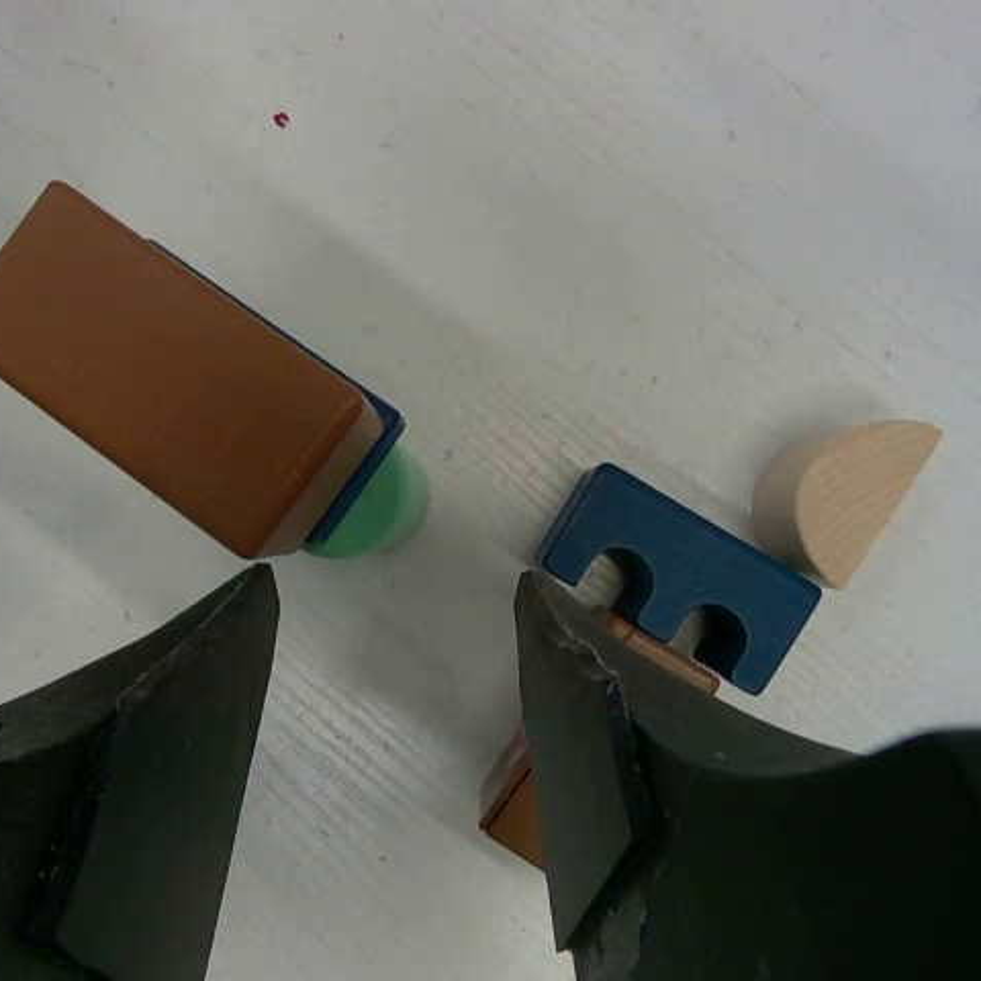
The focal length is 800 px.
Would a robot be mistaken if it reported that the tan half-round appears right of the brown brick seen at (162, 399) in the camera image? no
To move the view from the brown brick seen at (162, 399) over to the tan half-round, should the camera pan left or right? right
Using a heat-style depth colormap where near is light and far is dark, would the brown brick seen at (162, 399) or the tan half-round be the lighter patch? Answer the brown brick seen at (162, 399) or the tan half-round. the brown brick
